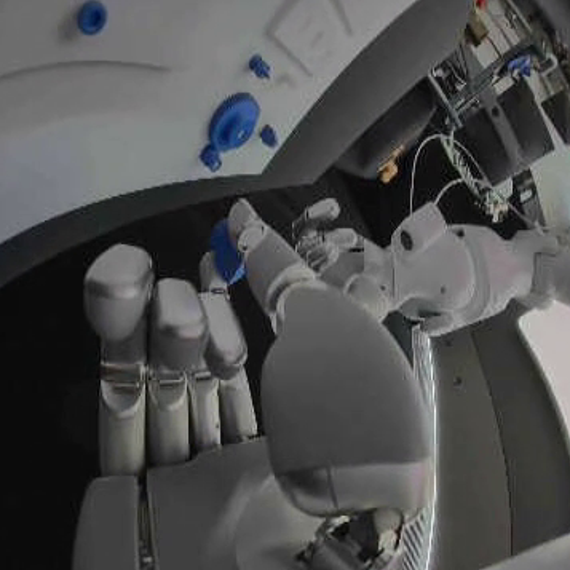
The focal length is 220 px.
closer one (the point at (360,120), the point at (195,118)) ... The point at (195,118).
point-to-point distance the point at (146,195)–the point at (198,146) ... 74 millimeters.
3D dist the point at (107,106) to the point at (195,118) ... 87 millimeters.
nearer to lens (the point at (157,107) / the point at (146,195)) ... The point at (157,107).
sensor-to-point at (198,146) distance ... 205 millimeters.
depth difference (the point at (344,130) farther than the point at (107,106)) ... 390 millimeters.
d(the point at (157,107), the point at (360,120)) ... 513 millimeters.
